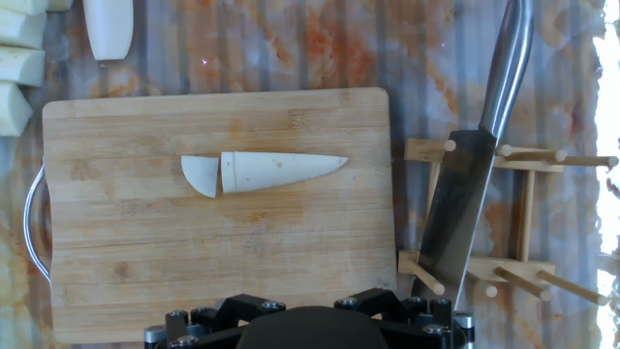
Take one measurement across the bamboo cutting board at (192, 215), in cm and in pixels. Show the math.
Physical span ≈ 32.9 cm
Edge pixels: (53, 223), (390, 206)
Apparent span = √((390 − 53)² + (223 − 206)²) = 337 px
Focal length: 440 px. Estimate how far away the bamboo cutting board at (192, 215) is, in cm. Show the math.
Distance from the camera = focal length × physical span / apparent span = 440 × 32.9 / 337 = 43.0 cm
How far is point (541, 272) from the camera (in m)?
0.43
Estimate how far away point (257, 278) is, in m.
0.43
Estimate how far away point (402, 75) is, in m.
0.45
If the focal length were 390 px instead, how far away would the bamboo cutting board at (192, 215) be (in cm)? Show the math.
Distance from the camera = focal length × physical span / apparent span = 390 × 32.9 / 337 = 38.1 cm
